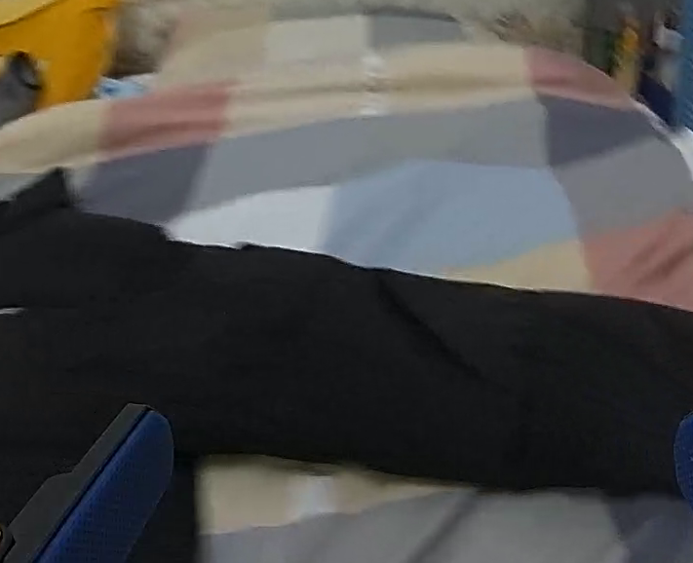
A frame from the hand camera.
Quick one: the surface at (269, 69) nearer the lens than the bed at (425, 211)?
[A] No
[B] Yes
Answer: A
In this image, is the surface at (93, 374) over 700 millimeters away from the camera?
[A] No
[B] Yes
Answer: A
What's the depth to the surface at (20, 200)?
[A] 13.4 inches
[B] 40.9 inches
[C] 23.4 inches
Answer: C
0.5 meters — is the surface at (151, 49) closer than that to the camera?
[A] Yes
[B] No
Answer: B
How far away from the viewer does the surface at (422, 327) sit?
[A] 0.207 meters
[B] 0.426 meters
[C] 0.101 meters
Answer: B
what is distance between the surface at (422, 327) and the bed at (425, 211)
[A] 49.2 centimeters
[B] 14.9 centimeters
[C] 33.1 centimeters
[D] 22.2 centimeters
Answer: D
